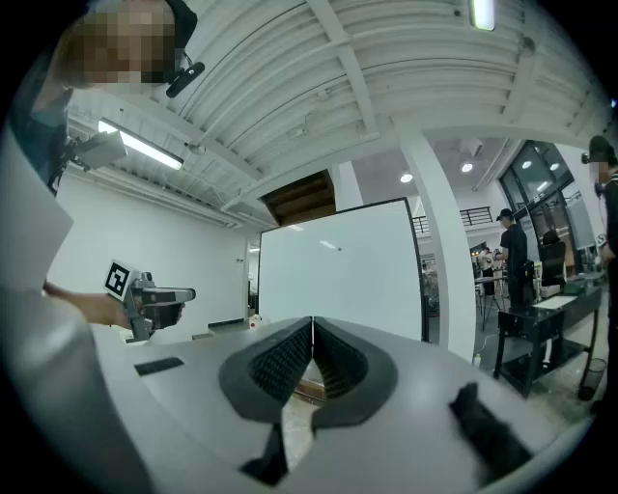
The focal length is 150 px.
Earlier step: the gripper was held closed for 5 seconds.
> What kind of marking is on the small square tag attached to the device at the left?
A black-and-white square code pattern
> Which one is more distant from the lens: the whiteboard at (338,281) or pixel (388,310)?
The whiteboard at (338,281) is farther.
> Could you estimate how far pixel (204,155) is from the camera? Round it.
Approximately 5 feet.
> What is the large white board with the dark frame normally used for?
It is normally used for writing and drawing on with erasable markers.
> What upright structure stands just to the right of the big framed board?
A white pillar
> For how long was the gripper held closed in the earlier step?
5 seconds
